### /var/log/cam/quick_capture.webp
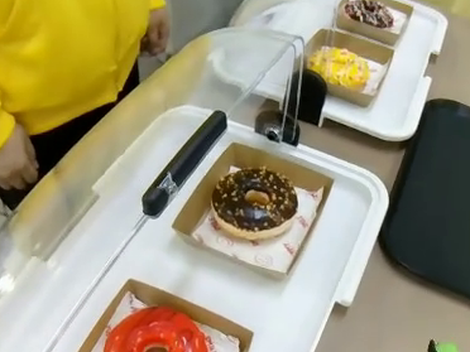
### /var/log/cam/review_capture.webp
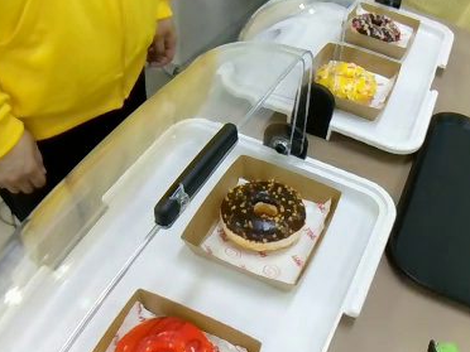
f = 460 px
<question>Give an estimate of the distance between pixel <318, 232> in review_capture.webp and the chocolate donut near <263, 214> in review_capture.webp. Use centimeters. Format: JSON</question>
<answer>{"answer_cm": 6.7}</answer>
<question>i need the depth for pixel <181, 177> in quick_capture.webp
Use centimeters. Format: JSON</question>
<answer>{"answer_cm": 28.4}</answer>
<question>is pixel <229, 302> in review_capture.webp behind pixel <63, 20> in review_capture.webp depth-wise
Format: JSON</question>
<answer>{"answer": false}</answer>
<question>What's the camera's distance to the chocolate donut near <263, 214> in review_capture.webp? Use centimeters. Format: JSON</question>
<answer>{"answer_cm": 49.3}</answer>
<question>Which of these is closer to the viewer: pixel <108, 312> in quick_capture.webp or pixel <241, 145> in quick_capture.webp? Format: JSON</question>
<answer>{"answer": "pixel <108, 312> in quick_capture.webp"}</answer>
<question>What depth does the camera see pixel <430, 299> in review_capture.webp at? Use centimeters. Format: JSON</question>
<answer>{"answer_cm": 45.3}</answer>
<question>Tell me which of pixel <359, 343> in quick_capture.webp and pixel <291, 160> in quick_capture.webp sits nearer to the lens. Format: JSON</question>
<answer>{"answer": "pixel <359, 343> in quick_capture.webp"}</answer>
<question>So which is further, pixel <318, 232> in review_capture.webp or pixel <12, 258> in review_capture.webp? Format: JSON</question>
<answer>{"answer": "pixel <318, 232> in review_capture.webp"}</answer>
